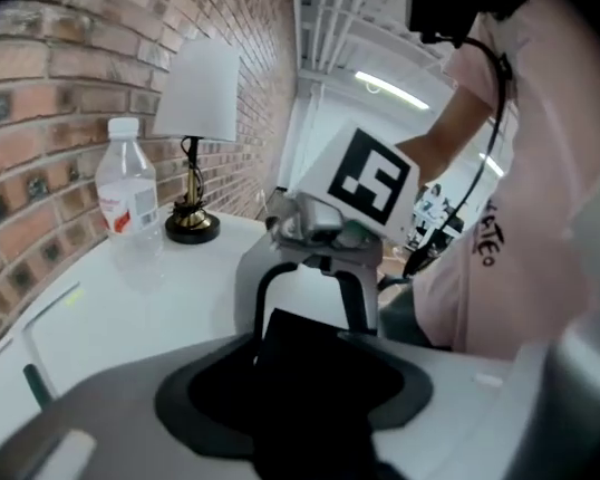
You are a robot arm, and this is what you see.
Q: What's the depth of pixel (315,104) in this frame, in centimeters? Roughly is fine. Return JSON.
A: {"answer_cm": 296}
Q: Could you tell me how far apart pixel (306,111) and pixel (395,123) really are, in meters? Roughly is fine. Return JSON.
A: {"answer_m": 1.87}
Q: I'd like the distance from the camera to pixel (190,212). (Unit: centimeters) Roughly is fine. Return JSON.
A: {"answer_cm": 32}
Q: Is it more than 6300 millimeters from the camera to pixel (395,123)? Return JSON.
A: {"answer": false}
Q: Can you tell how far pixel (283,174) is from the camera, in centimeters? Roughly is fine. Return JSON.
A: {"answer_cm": 349}
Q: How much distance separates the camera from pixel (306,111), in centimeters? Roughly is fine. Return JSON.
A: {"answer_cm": 304}
